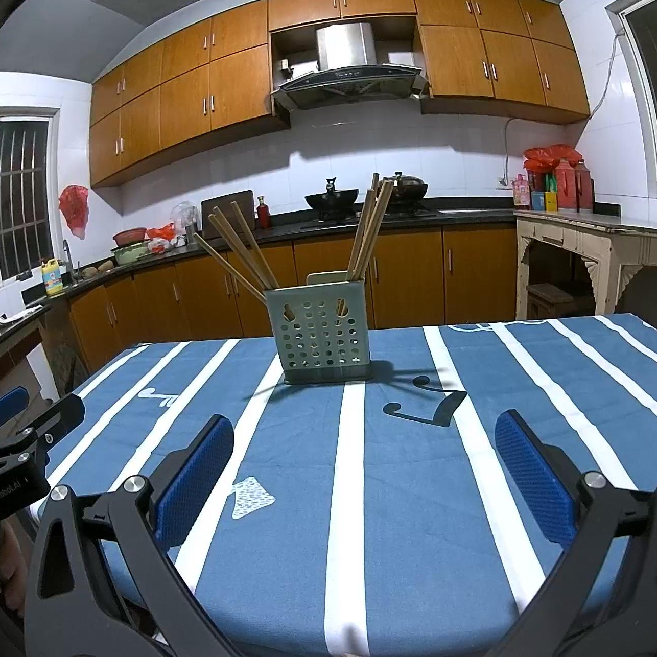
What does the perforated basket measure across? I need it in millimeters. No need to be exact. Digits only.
129

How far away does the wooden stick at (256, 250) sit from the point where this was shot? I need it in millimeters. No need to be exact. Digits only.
372

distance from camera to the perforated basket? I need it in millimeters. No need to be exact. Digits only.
413

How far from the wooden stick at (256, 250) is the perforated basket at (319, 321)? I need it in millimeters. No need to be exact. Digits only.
124

